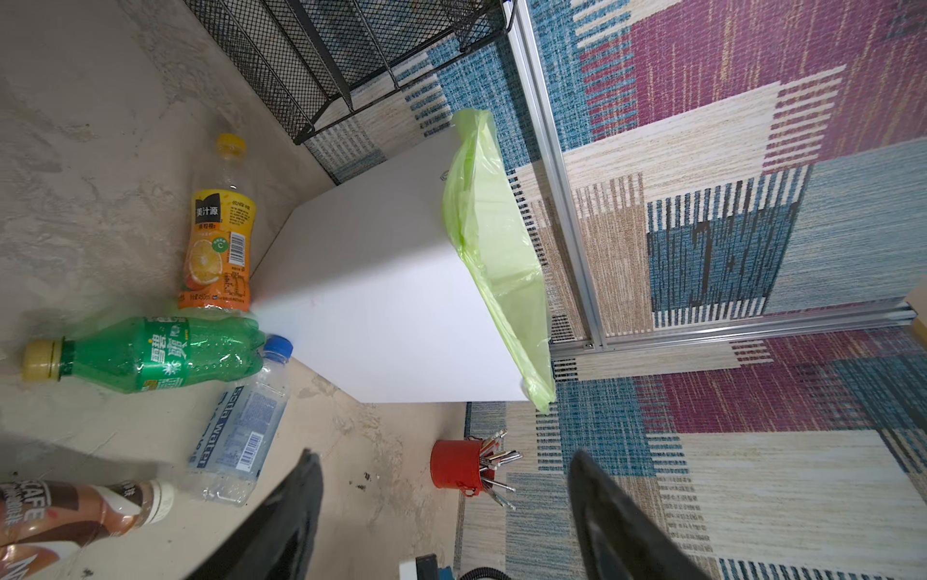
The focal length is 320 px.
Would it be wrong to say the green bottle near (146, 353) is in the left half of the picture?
no

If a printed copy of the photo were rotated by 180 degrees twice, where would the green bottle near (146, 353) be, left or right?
left

